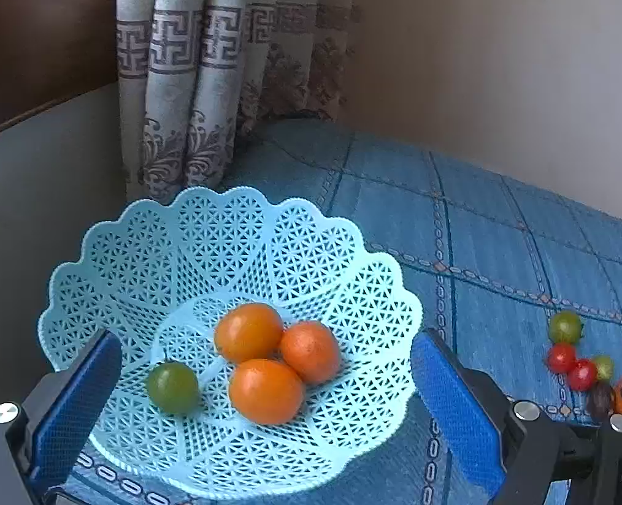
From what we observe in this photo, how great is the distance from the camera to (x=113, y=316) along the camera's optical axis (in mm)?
212

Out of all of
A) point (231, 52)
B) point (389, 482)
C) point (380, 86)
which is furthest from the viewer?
point (380, 86)

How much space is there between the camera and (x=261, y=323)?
0.216 meters

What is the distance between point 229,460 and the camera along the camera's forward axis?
166 millimetres

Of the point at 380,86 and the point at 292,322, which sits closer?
the point at 292,322

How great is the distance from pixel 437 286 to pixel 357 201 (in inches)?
4.94

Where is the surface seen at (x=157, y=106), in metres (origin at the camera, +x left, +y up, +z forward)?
(0.114, 0.110, 0.253)

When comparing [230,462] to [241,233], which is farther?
[241,233]

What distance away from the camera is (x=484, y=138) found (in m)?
1.089

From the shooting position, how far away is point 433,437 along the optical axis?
21.1cm

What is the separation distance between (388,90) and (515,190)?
27.28 inches

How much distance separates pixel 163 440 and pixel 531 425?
0.165m

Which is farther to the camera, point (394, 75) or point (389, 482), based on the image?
point (394, 75)

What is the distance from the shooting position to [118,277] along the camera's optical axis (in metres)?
0.226

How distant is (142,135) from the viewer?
286mm

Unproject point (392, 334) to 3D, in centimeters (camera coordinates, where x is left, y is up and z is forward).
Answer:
(-5.0, -5.0, 22.3)

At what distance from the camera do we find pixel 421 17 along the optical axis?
92.4cm

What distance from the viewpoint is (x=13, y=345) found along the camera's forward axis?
241 mm

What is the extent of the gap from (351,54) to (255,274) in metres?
0.992

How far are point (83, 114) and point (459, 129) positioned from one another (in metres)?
1.103

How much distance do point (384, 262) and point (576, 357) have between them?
20.0 centimetres

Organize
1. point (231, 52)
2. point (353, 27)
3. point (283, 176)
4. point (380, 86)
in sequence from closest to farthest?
point (231, 52) → point (283, 176) → point (353, 27) → point (380, 86)

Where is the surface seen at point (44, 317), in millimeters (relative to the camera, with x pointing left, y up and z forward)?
(135, -36, 157)
